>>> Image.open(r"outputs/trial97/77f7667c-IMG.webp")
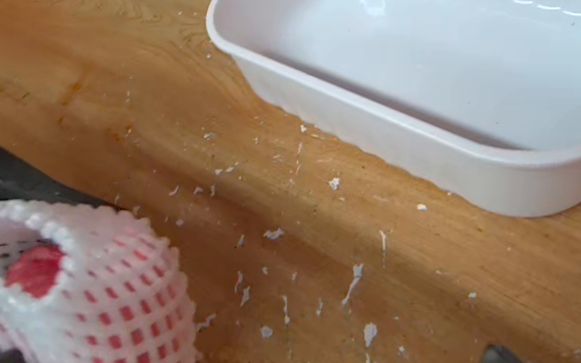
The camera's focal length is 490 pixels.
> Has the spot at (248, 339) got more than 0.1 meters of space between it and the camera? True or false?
True.
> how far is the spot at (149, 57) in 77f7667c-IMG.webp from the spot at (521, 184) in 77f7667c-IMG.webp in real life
0.323 meters.
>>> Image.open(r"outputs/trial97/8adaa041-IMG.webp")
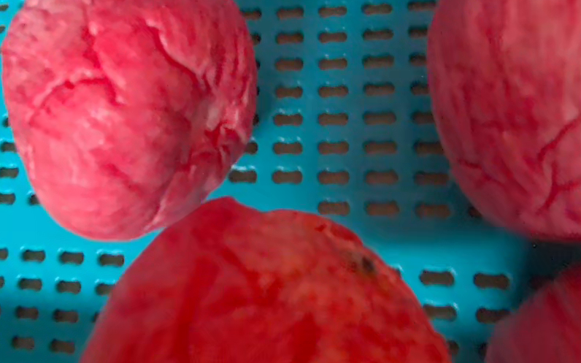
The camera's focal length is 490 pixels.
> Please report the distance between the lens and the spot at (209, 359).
0.067 meters.
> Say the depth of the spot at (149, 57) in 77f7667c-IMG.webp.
0.423 meters.
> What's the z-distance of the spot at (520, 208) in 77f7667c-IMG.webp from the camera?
0.237 meters.
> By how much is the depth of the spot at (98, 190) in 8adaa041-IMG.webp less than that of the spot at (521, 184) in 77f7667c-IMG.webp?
0.101 meters.
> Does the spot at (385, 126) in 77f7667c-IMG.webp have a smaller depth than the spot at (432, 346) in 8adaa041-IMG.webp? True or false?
False.
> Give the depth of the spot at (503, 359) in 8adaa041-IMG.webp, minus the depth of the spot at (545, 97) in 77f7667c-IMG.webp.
-0.166 meters.
